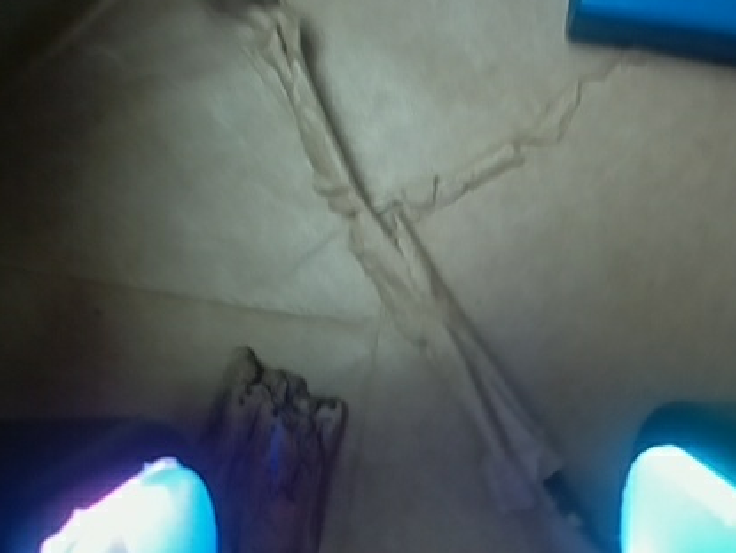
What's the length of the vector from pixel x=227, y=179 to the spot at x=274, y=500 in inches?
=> 2.3 in
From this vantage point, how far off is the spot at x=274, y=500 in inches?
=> 4.2 in
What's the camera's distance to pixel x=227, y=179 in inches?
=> 4.2 in
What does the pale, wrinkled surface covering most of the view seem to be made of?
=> Possibly paper or thin fabric
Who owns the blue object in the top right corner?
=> Can't tell from the photo
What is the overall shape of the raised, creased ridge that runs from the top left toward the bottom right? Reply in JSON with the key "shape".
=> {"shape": "long and narrow"}
